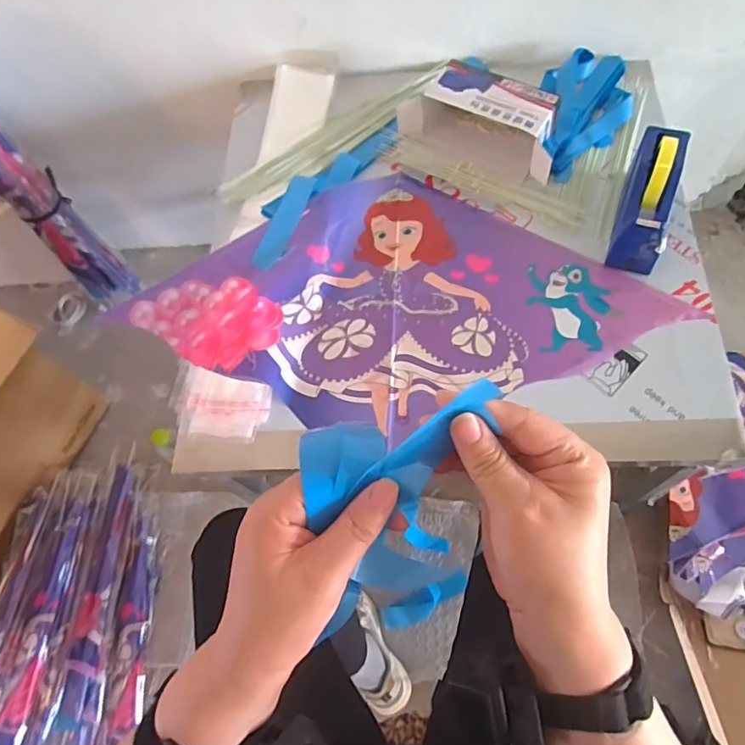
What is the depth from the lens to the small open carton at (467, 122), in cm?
87.9
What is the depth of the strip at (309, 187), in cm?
85.9
